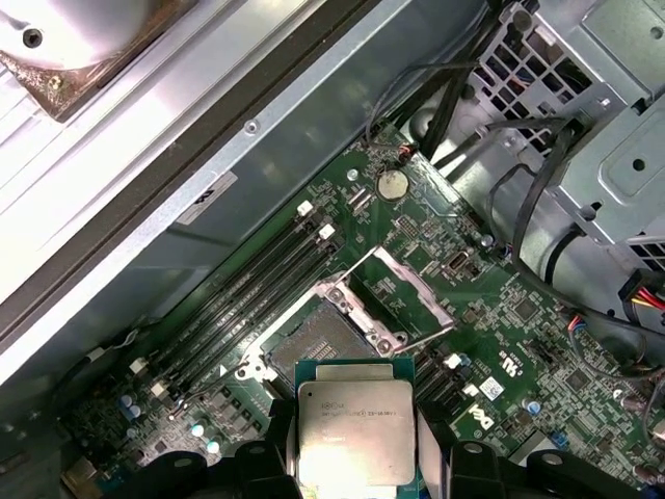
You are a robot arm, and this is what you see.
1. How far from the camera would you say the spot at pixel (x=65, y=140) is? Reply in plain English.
The z-distance from the camera to the spot at pixel (x=65, y=140) is 30.3 cm.
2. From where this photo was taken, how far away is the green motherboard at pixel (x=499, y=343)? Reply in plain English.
In camera coordinates, the green motherboard at pixel (x=499, y=343) has a depth of 27.5 cm.
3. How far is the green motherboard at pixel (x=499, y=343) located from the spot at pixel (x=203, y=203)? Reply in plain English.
The vector from the green motherboard at pixel (x=499, y=343) to the spot at pixel (x=203, y=203) has a length of 21.2 cm.
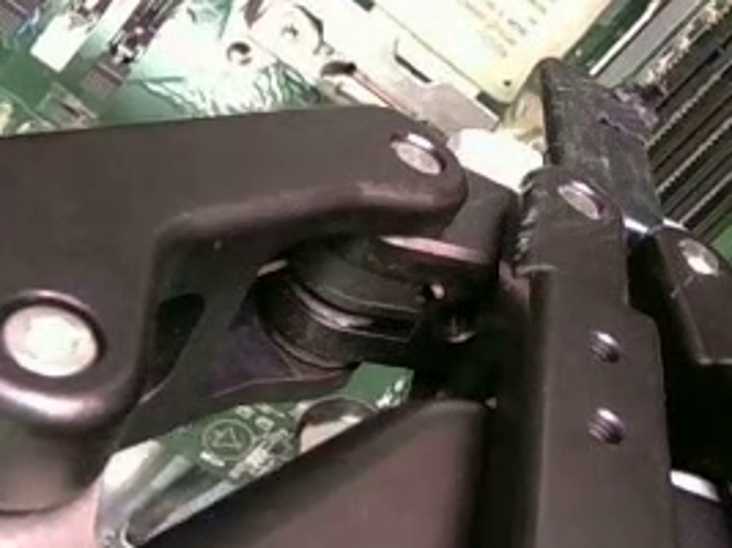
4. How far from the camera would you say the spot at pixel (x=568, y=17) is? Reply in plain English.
The z-distance from the camera to the spot at pixel (x=568, y=17) is 21.3 cm.
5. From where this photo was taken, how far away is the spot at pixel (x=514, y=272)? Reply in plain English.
In camera coordinates, the spot at pixel (x=514, y=272) has a depth of 11.2 cm.
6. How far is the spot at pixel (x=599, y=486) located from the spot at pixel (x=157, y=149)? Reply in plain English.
The vector from the spot at pixel (x=599, y=486) to the spot at pixel (x=157, y=149) has a length of 4.7 cm.
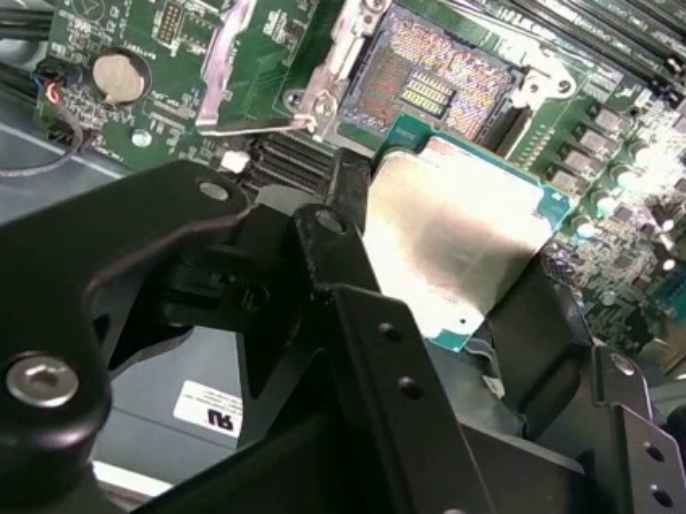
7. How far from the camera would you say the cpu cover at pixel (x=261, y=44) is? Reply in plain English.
The z-distance from the camera to the cpu cover at pixel (x=261, y=44) is 25.6 cm.
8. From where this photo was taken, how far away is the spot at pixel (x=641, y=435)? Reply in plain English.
In camera coordinates, the spot at pixel (x=641, y=435) has a depth of 9.4 cm.
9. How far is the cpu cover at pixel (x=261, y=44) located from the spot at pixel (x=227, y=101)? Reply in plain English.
The vector from the cpu cover at pixel (x=261, y=44) to the spot at pixel (x=227, y=101) has a length of 2.9 cm.
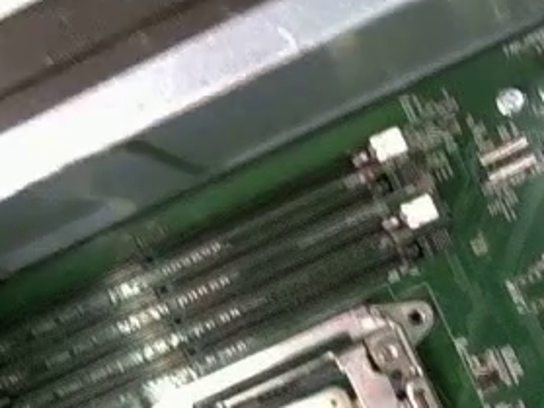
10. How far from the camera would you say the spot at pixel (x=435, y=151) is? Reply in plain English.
The z-distance from the camera to the spot at pixel (x=435, y=151) is 23.1 cm.
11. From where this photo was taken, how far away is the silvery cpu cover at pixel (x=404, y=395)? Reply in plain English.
In camera coordinates, the silvery cpu cover at pixel (x=404, y=395) has a depth of 22.5 cm.
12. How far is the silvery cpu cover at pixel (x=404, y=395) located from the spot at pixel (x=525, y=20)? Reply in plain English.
The vector from the silvery cpu cover at pixel (x=404, y=395) to the spot at pixel (x=525, y=20) has a length of 11.4 cm.
